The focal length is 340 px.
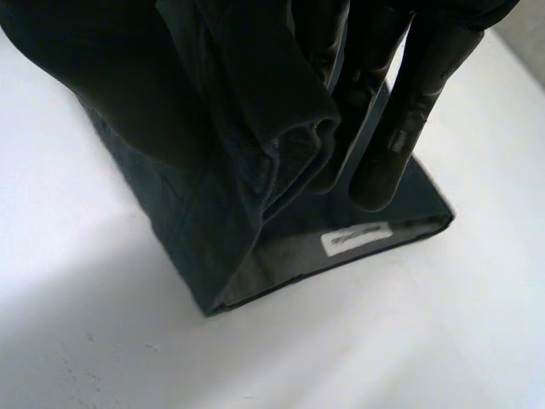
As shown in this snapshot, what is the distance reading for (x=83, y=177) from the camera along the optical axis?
0.687 feet

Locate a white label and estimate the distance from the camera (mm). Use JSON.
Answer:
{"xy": [355, 239], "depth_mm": 268}

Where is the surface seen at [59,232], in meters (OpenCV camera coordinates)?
(-0.121, 0.017, 0.191)

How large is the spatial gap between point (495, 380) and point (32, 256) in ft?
1.12

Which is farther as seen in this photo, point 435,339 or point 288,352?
point 435,339

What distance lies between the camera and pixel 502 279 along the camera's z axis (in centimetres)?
32.3

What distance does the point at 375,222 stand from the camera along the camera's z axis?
0.28 metres

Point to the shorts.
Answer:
(213,246)

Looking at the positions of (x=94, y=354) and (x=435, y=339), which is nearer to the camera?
(x=94, y=354)

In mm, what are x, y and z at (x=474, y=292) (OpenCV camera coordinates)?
(185, 82, 300)

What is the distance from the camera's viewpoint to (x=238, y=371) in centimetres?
19.5

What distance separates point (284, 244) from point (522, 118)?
49.4cm

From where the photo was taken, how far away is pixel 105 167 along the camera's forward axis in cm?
21.7

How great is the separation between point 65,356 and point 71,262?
0.05 metres

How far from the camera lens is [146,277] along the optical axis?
7.81 inches

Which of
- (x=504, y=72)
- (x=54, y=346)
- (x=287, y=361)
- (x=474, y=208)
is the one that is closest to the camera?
(x=54, y=346)

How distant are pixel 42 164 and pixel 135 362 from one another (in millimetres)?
131

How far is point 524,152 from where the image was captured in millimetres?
464

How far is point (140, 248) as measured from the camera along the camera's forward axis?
0.669 ft
